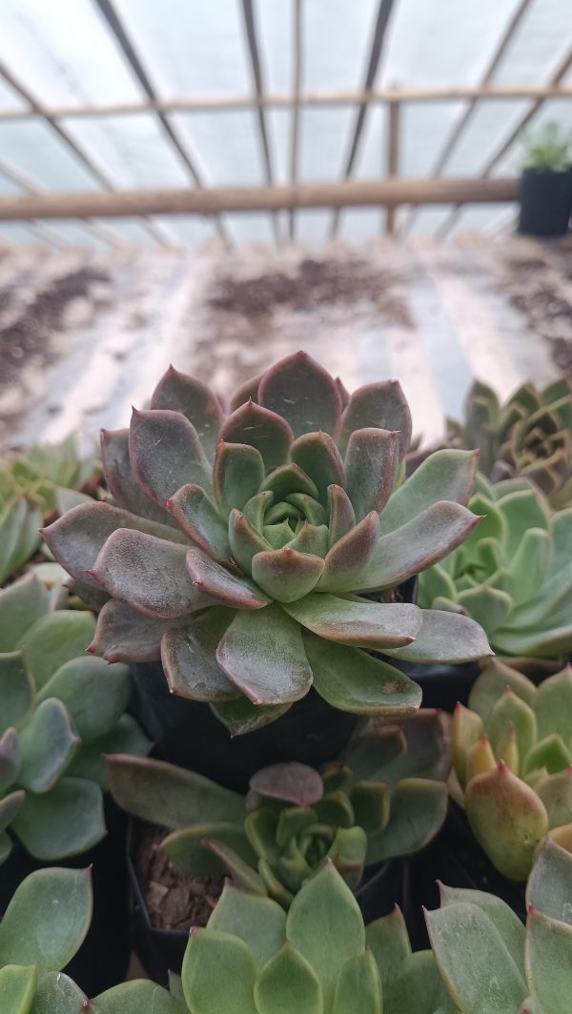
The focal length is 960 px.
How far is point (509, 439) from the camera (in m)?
0.444
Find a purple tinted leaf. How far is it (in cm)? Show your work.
Location: (93, 536)
Edge pixels: (48, 544), (173, 528)
Span in the image = sqrt((173 - 48)^2 + (544 - 528)^2) = 126 px
True span ≈ 3.7 cm
Distance = focal length * true span / span in the image = 960 * 3.7 / 126 = 28.2 cm
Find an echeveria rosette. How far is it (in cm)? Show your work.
Location: (273, 544)
Edge pixels: (51, 526), (449, 551)
Span in the image = sqrt((449 - 51)^2 + (551 - 526)^2) = 399 px
True span ≈ 11.4 cm
Distance = focal length * true span / span in the image = 960 * 11.4 / 399 = 27.4 cm
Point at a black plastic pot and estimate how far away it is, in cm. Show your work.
Location: (175, 941)
Edge pixels: (132, 933), (400, 884)
Span in the image = sqrt((400 - 132)^2 + (933 - 884)^2) = 272 px
True span ≈ 8.5 cm
Distance = focal length * true span / span in the image = 960 * 8.5 / 272 = 30.0 cm
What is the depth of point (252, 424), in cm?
28.2
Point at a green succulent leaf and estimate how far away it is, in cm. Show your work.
Location: (171, 793)
Edge pixels: (108, 776), (244, 814)
Span in the image = sqrt((244 - 108)^2 + (814 - 776)^2) = 141 px
True span ≈ 4.4 cm
Distance = focal length * true span / span in the image = 960 * 4.4 / 141 = 30.0 cm
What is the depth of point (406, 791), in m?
0.301
